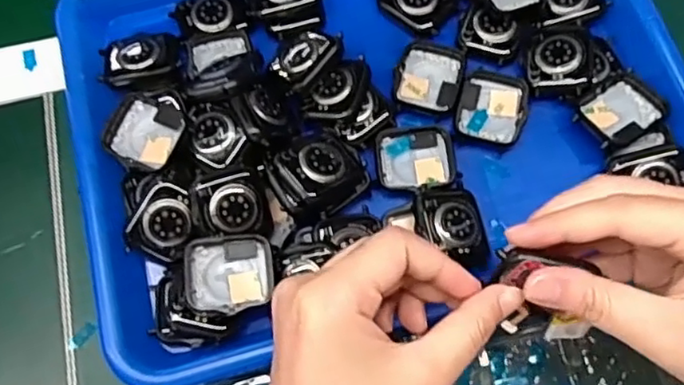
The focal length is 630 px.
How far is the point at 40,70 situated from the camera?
397 millimetres

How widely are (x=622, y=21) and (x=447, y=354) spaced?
23.6 centimetres

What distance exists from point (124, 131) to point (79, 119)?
0.025 m

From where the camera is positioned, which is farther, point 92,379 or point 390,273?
point 92,379

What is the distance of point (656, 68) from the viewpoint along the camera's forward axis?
1.145ft

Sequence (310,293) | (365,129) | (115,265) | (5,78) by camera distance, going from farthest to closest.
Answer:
1. (5,78)
2. (365,129)
3. (115,265)
4. (310,293)

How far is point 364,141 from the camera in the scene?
34.6 centimetres

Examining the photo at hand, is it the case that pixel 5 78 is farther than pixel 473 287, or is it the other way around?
pixel 5 78

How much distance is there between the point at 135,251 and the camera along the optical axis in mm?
327

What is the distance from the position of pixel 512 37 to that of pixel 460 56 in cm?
3.5

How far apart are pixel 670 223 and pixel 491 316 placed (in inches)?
2.95

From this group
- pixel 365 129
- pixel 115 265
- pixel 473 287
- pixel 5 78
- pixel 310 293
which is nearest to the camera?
pixel 310 293

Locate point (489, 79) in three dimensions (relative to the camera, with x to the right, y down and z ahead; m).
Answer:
(0.084, -0.065, 0.360)

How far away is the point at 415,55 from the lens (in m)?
0.368

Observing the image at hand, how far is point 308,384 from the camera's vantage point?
23.1 cm

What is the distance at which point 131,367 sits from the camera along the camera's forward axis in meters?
0.297

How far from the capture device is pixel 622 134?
33.6cm

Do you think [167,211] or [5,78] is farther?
[5,78]

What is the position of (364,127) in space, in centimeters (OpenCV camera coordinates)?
(1.2, -3.6, 35.0)

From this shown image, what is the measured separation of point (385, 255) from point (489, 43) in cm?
18.2

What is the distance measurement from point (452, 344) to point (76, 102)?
23.9 centimetres

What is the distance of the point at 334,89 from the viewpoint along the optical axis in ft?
1.142

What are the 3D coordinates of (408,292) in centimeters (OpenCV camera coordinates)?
(2.9, 4.4, 27.3)
